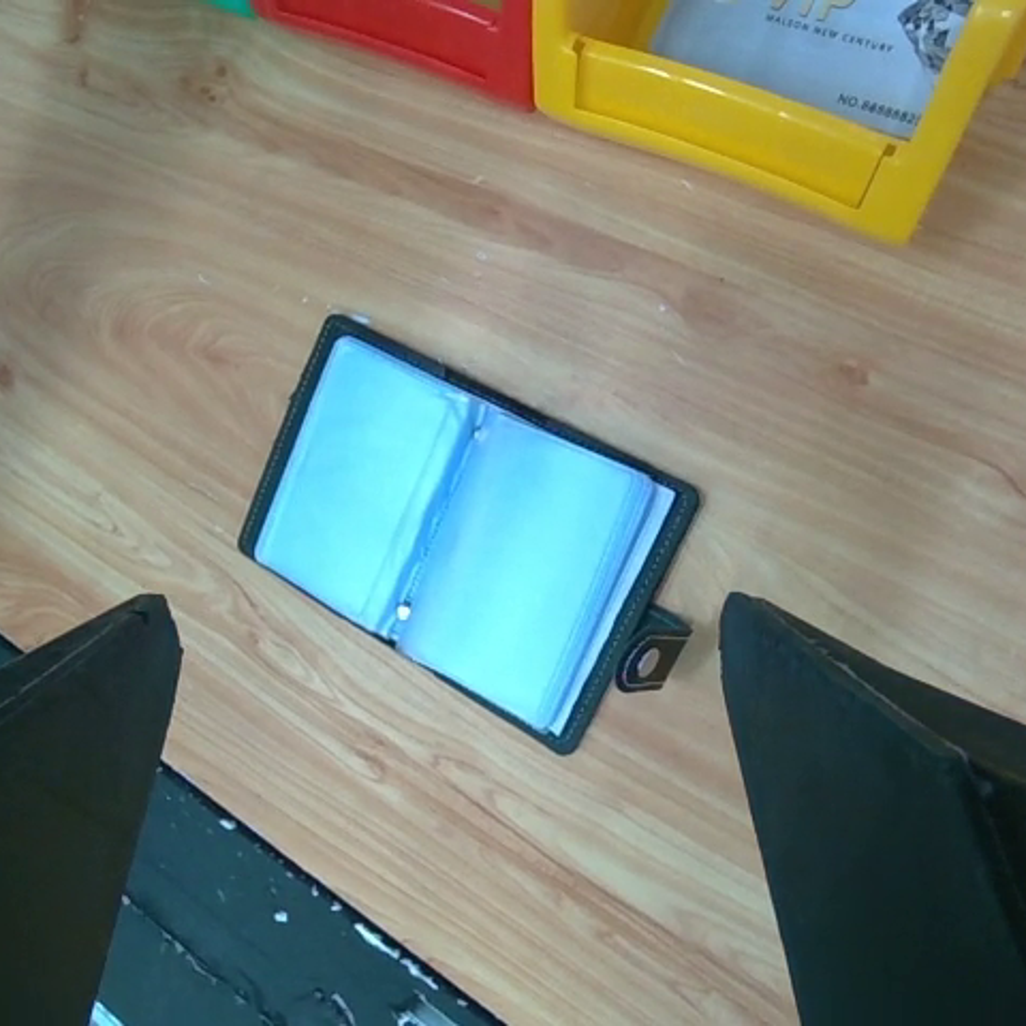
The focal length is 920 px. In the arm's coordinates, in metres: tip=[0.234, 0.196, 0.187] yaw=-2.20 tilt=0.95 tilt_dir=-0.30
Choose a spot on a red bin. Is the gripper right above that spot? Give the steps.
Red bin: pixel (458, 41)
Going straight down, the gripper lands at: (646, 561)
Error right in the picture ≈ -0.048 m
Error up in the picture ≈ 0.165 m
Picture right, in the arm's axes = (cos(yaw), sin(yaw)) = (cos(-2.20), sin(-2.20)) = (-0.589, -0.808)
Picture up, in the arm's axes = (-sin(yaw), cos(yaw)) = (0.808, -0.589)
Move = error right × picture right + error up × picture up = -0.048 × (-0.589, -0.808) + 0.165 × (0.808, -0.589) = (0.162, -0.058) m
New position = tip + move = (0.234, 0.196) + (0.162, -0.058) = (0.396, 0.138) m
Distance to move = √(0.162² + (-0.058)²) = 0.172 m
Lined up (within 0.02 m)? 0.172 ≥ 0.02, so no
